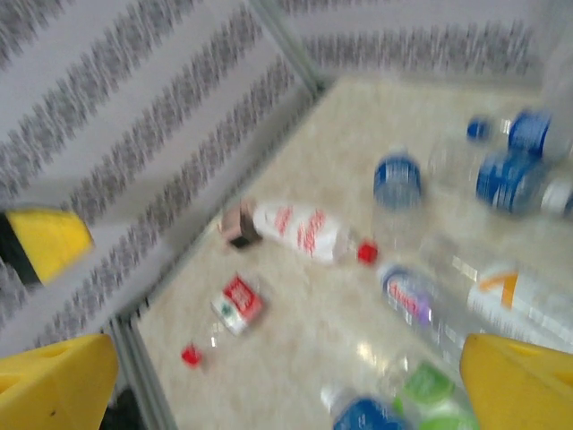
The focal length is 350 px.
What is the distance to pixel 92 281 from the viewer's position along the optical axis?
0.757m

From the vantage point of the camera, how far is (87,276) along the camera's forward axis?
0.748 metres

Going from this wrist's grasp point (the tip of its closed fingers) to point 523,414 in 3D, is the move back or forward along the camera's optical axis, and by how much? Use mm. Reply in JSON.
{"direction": "back", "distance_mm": 21}

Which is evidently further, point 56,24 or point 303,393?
point 56,24

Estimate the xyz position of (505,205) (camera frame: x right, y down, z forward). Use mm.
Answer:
(247, -15, 394)

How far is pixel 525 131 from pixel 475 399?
419 millimetres

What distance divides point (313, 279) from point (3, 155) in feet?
1.862

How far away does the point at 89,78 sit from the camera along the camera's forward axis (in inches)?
24.63

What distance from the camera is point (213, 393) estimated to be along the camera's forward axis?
52.4cm

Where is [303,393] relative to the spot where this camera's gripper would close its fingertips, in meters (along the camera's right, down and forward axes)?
(0.021, 0.186, 0.351)

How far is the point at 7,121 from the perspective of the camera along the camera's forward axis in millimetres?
584

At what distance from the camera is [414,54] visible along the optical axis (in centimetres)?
59.0

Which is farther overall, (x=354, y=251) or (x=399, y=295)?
(x=354, y=251)

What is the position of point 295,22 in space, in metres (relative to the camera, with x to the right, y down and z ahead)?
(0.019, -0.415, 0.740)

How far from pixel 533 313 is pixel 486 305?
0.039 metres

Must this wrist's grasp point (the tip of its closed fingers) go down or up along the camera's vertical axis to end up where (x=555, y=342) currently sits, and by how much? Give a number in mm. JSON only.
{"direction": "down", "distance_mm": 64}

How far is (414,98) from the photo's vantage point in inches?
24.60

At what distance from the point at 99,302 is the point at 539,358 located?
0.864 metres

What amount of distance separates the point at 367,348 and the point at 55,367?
40.8cm

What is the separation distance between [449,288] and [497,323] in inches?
2.92

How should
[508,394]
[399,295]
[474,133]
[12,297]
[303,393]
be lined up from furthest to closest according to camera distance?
[12,297]
[474,133]
[303,393]
[399,295]
[508,394]

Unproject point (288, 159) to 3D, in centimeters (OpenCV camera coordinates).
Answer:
(0.4, -12.4, 74.6)

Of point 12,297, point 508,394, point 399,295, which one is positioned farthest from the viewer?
point 12,297

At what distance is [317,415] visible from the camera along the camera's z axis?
0.420 metres

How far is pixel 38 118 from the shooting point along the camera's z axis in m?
0.606

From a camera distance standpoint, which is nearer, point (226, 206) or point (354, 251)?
point (354, 251)

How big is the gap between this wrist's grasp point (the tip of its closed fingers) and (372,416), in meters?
0.296
